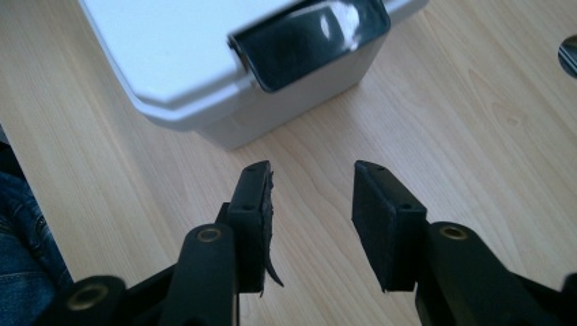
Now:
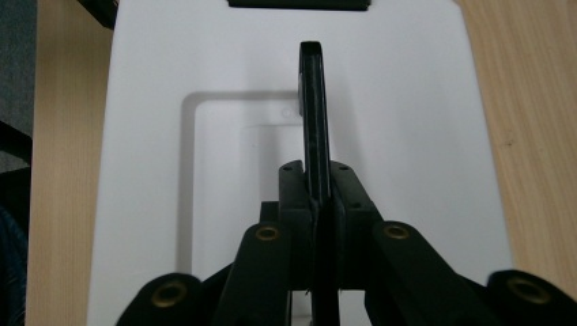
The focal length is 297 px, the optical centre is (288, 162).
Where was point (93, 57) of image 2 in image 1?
out of view
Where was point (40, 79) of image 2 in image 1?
out of view
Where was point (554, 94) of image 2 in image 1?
out of view
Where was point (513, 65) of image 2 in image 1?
out of view
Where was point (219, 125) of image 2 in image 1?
out of view
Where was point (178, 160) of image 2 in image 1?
out of view
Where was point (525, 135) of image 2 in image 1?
out of view
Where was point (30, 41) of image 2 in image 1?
out of view
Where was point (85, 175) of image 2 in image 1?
[38, 73]
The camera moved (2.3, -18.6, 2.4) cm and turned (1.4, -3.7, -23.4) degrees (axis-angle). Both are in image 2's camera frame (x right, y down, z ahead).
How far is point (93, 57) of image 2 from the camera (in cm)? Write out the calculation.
Match in image 1: out of view, so can't triangulate
Depth by eye: about 32.0 cm
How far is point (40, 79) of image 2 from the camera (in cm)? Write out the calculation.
Match in image 1: out of view, so can't triangulate
Depth by eye: about 31.5 cm
